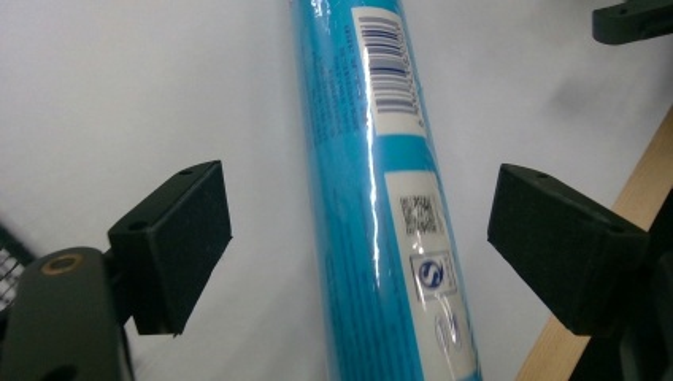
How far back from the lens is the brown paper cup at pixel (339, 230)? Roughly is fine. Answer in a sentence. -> I don't see the brown paper cup anywhere in the frame.
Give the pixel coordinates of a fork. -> I can't find the fork in this picture.
Let me know the depth of the surface at (478, 165). Roughly is fine. Tell me briefly. -> Approximately 19 centimeters.
How much distance separates the camera from the tube at pixel (373, 199)? Roughly is fine. Tell me briefly. -> Around 13 centimeters.
